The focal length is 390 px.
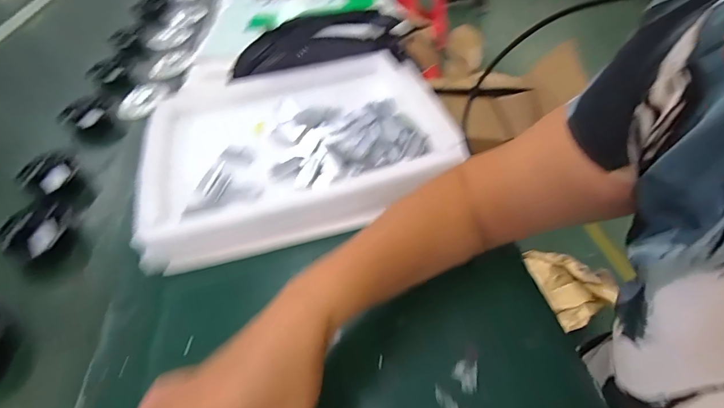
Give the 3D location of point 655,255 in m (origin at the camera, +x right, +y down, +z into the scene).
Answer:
(0.150, 0.026, 0.199)

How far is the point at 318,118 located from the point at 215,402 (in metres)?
0.395

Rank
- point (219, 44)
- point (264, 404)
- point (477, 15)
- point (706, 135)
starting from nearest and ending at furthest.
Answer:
point (706, 135)
point (264, 404)
point (219, 44)
point (477, 15)

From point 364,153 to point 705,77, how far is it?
33.1 cm

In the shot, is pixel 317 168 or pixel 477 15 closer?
pixel 317 168

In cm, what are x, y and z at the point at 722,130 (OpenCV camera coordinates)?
(15.0, -3.1, 16.2)

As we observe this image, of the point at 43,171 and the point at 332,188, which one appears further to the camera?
the point at 43,171

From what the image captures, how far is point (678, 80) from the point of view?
177 millimetres

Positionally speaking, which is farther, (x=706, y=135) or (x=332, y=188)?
(x=332, y=188)

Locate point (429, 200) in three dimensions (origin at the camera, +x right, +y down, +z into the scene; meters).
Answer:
(0.058, -0.003, 0.331)

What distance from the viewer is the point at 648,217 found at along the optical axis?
21.0cm

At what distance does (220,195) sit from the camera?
17.52 inches

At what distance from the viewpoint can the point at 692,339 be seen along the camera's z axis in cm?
17.4

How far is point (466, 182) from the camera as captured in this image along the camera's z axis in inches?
12.85

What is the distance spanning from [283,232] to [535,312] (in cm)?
25.8

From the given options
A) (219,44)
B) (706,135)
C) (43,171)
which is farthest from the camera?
(219,44)

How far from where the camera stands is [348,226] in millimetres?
427

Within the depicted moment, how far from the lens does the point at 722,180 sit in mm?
171

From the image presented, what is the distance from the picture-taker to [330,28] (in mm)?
611

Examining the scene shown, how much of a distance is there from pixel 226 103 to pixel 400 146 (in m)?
0.287

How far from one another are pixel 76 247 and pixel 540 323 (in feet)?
1.650

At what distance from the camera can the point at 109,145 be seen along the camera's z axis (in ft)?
1.916

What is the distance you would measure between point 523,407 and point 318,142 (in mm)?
357
